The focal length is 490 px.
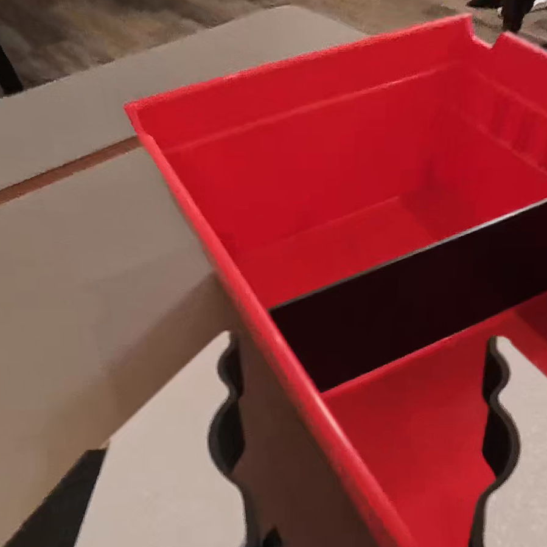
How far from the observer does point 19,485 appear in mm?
245

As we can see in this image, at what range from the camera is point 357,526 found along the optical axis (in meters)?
0.20

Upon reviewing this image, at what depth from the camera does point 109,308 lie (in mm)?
330

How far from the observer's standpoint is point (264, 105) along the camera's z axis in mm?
301

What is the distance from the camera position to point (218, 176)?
0.31 meters

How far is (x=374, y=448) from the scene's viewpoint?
0.727 feet
